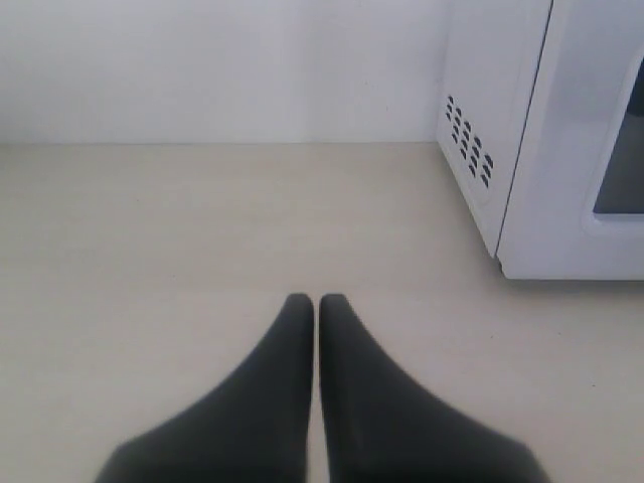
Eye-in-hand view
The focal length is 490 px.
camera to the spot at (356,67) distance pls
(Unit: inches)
Depth: 25.2 in.
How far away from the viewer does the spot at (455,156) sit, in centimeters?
The spot at (455,156) sits about 55.3 cm away.
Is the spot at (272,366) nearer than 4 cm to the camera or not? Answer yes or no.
No.
